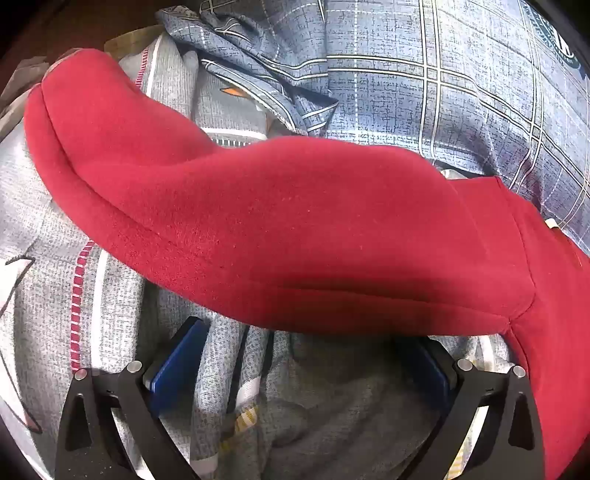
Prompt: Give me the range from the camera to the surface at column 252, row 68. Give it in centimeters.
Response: Roughly 16.1cm from the viewpoint.

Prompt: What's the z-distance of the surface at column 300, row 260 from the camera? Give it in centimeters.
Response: It's 7.0cm away.

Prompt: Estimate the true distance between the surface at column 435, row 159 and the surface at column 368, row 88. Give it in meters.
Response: Looks like 0.108m.

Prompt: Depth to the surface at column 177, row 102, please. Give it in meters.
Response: It's roughly 0.123m from the lens.

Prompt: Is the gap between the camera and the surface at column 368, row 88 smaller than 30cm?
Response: Yes

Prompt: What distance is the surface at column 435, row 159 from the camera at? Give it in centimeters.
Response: The camera is 20.6cm from the surface at column 435, row 159.

